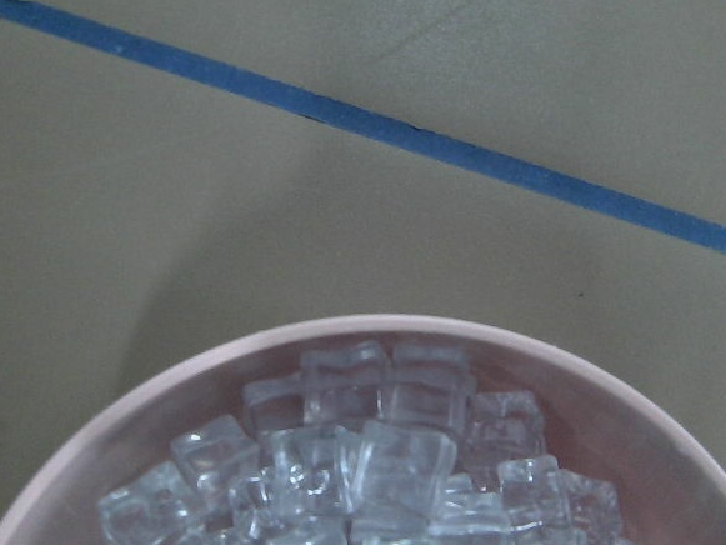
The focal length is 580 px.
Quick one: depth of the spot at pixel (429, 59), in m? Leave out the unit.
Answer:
0.226
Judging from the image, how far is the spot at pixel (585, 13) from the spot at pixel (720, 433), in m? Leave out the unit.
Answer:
0.176
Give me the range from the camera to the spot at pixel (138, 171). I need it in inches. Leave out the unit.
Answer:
8.8
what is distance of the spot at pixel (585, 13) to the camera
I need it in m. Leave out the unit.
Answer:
0.228
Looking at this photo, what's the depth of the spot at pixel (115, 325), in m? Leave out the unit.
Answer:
0.223
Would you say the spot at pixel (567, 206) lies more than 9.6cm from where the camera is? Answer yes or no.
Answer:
yes
